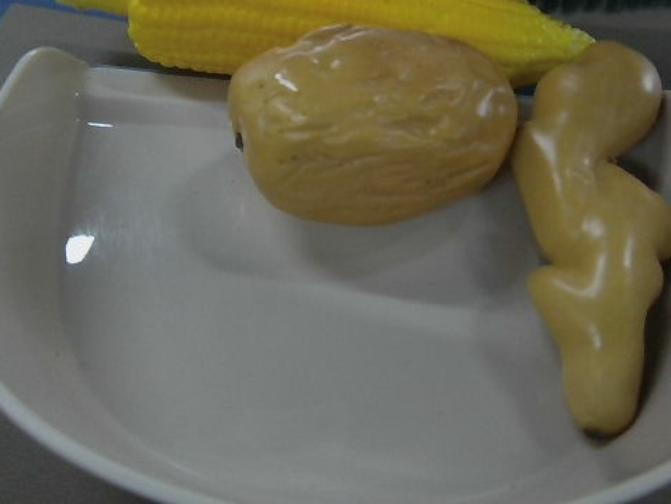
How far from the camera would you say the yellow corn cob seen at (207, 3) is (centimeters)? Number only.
22.5
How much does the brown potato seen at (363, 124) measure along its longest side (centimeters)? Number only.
8.8
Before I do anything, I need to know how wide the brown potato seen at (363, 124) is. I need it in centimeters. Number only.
6.2
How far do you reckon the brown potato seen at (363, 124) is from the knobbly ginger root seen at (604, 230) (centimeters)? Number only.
7.8
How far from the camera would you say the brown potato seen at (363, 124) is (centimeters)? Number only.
18.7
